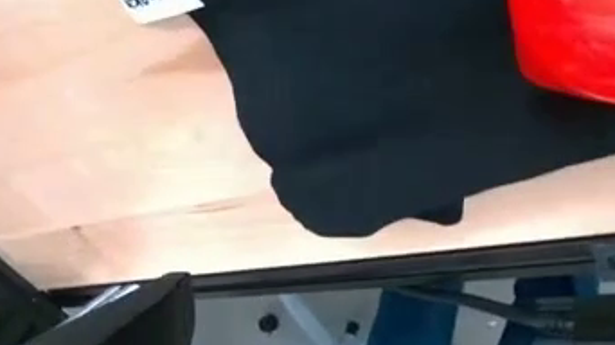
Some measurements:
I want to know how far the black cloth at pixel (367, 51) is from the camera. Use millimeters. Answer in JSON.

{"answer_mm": 177}

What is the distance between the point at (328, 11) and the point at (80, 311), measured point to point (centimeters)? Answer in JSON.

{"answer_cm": 34.4}

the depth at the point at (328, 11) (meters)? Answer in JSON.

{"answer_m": 0.177}

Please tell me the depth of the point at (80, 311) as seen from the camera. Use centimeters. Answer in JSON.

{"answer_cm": 43.5}

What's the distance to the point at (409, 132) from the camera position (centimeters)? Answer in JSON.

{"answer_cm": 18.5}

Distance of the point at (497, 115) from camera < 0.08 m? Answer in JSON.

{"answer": false}

